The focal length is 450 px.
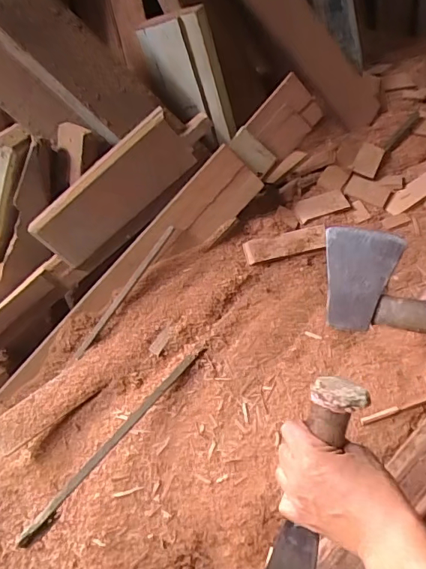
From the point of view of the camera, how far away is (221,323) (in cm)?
78.0

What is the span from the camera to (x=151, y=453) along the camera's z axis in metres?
0.736

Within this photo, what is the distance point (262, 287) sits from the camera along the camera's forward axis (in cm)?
81.1

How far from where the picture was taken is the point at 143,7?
0.862 metres

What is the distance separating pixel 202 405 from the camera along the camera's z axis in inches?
28.76

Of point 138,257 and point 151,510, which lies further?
point 138,257

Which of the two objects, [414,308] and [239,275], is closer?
[414,308]

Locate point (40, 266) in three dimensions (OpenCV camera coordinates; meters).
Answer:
(-0.321, -0.033, 0.833)

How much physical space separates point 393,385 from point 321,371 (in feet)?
0.354

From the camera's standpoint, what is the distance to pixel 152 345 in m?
0.811

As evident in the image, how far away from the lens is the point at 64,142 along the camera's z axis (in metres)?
0.821

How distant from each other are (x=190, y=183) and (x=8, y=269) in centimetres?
39.9

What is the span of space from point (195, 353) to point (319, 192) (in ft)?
1.340

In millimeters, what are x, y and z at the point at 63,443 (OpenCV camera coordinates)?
(-267, 283, 802)

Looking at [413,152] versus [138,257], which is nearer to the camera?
[138,257]

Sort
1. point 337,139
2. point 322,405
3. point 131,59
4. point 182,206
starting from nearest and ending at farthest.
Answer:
point 322,405 < point 182,206 < point 131,59 < point 337,139

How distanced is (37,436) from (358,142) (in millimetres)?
868

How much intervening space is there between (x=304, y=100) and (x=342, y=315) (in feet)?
1.667

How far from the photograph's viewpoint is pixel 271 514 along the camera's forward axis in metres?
0.665

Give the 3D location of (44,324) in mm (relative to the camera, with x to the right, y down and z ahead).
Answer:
(-358, 85, 955)

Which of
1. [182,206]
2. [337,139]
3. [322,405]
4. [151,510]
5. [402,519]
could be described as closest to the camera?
[402,519]

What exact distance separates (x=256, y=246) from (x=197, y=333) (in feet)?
0.641

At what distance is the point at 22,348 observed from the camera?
0.950 m
